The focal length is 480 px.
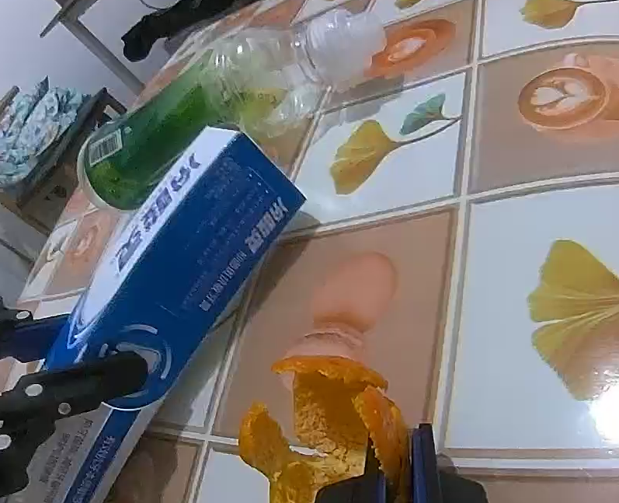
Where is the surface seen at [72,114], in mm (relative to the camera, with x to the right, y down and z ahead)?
(-834, -495, 1487)

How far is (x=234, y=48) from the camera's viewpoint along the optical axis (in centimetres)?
25.2

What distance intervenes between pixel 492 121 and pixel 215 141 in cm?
11.5

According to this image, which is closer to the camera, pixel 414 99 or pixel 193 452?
pixel 193 452

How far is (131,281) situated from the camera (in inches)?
6.98

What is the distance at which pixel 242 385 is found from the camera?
185 millimetres

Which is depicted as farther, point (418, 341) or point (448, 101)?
point (448, 101)

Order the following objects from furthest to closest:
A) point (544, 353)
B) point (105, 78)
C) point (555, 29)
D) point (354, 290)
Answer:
point (105, 78) > point (555, 29) > point (354, 290) > point (544, 353)

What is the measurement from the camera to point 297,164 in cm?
26.0

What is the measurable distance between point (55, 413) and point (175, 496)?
61mm

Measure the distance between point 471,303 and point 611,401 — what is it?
0.055 m

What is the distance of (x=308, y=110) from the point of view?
0.925 ft

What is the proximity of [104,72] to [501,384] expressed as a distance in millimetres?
1938

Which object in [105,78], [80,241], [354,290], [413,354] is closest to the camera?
[413,354]

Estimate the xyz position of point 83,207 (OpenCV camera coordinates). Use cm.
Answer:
(-24.1, -5.3, 47.1)

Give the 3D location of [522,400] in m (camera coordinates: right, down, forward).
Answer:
(0.057, 0.040, 0.116)

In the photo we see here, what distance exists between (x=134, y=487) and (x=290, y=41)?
23.3 centimetres

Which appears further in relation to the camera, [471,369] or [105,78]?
[105,78]

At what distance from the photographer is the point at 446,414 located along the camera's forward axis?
0.127 metres

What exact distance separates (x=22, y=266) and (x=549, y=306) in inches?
82.68

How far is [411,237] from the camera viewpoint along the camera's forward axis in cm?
17.7

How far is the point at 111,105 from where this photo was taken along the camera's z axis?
1.521m

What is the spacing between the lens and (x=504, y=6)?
0.813 ft
